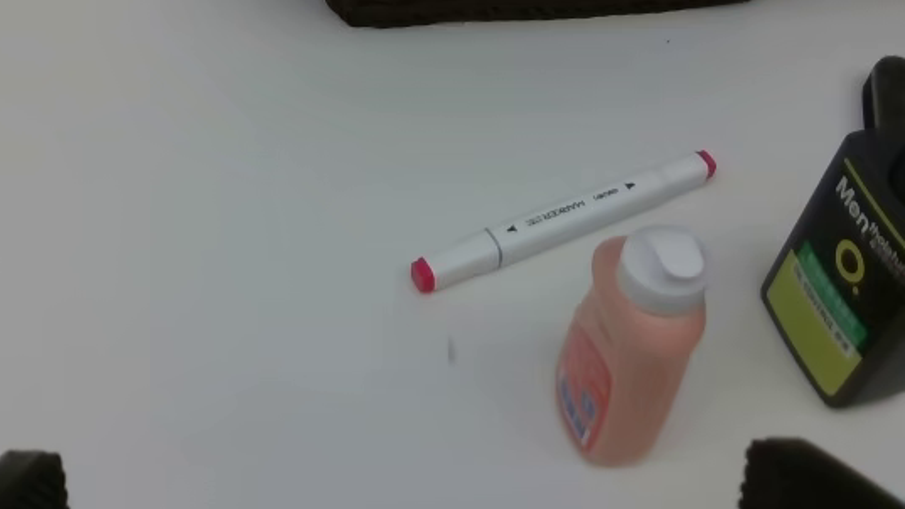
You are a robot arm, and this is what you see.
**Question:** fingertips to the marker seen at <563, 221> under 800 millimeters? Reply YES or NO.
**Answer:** YES

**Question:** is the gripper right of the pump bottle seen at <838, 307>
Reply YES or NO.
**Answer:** NO

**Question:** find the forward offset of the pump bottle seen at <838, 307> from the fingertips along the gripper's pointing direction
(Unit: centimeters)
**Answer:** 23.5 centimeters

